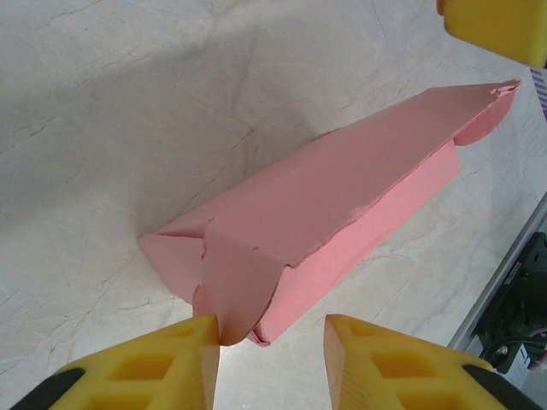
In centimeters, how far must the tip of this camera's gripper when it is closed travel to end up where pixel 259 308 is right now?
1.4

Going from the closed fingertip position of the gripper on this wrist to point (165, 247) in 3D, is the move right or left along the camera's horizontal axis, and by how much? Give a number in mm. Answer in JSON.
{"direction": "left", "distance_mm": 48}

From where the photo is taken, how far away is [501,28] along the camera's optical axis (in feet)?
0.382

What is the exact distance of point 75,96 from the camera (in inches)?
7.07

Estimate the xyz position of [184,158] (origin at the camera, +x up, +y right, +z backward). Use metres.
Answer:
(0.030, -0.053, -0.209)

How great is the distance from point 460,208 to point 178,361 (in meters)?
0.381

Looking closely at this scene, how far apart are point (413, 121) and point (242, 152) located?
118mm

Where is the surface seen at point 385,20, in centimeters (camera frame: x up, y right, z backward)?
(18.0, 11.3, -32.2)

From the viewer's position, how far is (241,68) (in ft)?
0.769

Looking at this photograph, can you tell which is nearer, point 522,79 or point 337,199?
point 337,199

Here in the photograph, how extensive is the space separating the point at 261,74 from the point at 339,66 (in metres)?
0.082

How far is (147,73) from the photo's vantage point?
0.657 ft

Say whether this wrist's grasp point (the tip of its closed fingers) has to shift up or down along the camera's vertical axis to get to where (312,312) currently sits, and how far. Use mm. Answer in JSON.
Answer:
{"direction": "down", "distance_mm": 45}

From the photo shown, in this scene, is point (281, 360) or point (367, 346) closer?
point (367, 346)

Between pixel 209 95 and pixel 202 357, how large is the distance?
184 mm

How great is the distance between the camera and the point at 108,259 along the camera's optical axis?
183 mm

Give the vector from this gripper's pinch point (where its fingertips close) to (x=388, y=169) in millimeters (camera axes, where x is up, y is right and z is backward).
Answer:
(47, 39, -18)

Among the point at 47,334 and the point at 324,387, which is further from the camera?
the point at 324,387

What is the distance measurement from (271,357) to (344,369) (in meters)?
0.176

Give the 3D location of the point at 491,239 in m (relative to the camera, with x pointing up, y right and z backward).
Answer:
(-0.040, 0.267, -0.399)

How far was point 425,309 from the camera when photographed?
0.325 m

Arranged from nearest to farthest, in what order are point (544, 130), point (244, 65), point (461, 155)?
point (244, 65), point (461, 155), point (544, 130)

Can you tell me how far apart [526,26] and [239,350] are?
0.710 ft

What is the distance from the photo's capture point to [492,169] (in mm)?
412

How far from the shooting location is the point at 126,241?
188 millimetres

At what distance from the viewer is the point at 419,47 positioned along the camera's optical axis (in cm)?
34.8

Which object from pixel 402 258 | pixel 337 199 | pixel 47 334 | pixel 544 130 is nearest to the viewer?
pixel 337 199
